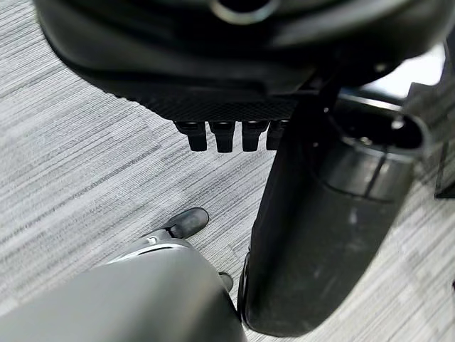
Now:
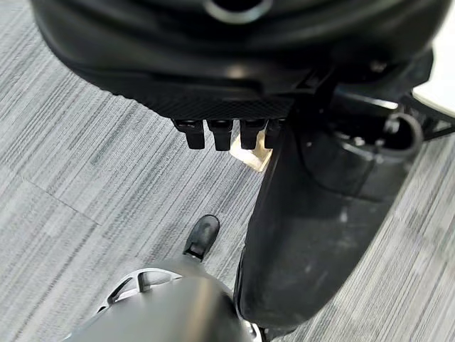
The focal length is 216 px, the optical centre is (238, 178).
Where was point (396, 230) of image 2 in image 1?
[398, 260]
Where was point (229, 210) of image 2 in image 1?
hidden
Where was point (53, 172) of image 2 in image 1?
hidden
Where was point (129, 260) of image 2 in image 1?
[178, 190]
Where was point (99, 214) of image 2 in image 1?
[168, 139]
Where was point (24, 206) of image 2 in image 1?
[102, 101]
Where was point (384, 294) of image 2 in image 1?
[369, 308]
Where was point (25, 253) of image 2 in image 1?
[86, 143]
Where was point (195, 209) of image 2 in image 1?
[250, 171]
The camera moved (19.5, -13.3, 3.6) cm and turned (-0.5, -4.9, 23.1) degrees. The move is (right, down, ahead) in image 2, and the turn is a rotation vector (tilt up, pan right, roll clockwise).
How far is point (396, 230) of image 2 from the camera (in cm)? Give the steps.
Match in image 1: (398, 260)
Lens distortion: small
With the camera's turn undone = (398, 260) rotated by (0.5, 4.9, -23.1) degrees = (449, 186)
Disparity in x = 449 - 396 = 53 px
Pixels from centre = 449 - 238 = 211 px
Depth = (focal length × move right - pixels from centre × move ahead) / disparity = (216 × 19.5 - 211 × 3.6) / 53 = (4212 - 759.6) / 53 = 3452.4 / 53 = 65.1 cm
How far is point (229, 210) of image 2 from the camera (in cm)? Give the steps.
Match in image 1: hidden, so can't triangulate
Depth by eye ≈ 60.8 cm
